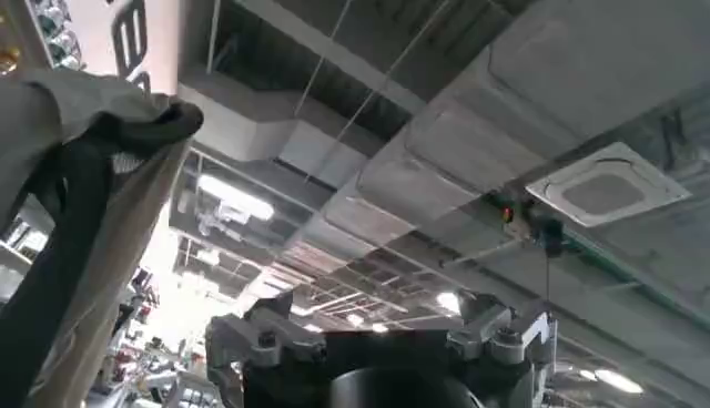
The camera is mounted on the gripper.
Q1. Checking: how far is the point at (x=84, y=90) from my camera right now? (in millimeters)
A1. 404

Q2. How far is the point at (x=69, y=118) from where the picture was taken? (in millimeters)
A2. 384

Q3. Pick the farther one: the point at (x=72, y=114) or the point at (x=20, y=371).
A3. point at (x=72, y=114)

